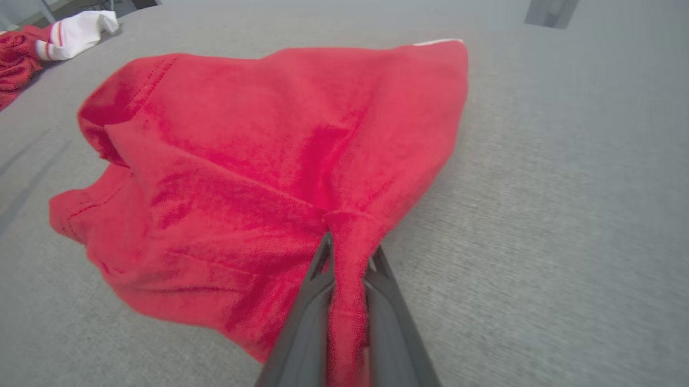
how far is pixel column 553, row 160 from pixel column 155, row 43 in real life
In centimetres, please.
About 47.7 cm
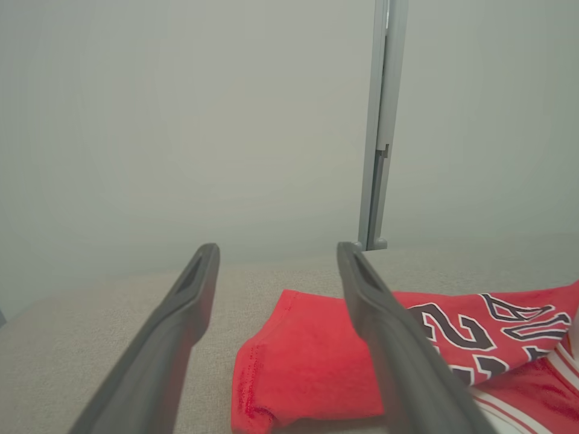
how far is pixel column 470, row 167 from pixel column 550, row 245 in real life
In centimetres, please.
About 34.3 cm
